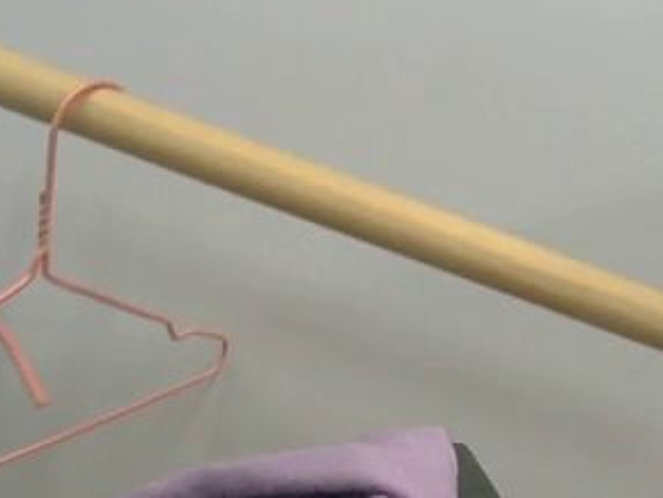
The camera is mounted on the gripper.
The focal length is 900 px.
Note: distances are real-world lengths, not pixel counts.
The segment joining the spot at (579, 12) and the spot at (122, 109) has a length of 0.330m.
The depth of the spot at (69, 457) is 0.724m.
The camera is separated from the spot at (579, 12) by 0.623m.
